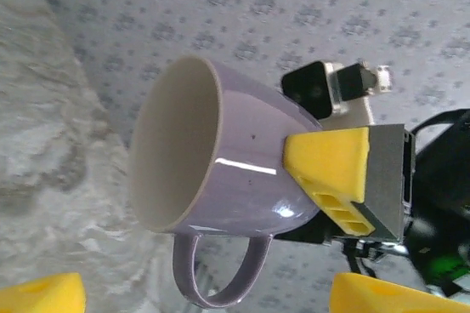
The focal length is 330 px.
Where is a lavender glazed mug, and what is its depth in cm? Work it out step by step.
Position in the image: (182, 183)
Edge pixels: (139, 113), (278, 232)
Size in the image = sqrt((278 - 139)**2 + (232 - 113)**2) = 183 px
Physical size ~ 9.9 cm
Distance from the camera = focal length * physical size / size in the image = 330 * 9.9 / 183 = 17.9 cm
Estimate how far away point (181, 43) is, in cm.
67.2
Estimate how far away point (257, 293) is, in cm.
77.1
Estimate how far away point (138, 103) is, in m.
0.723
